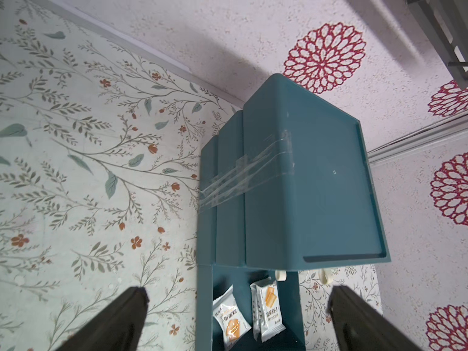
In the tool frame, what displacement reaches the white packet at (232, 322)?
0.7 in to the left, 10.2 in down, 5.6 in forward.

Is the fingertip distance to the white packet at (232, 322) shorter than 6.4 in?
No.

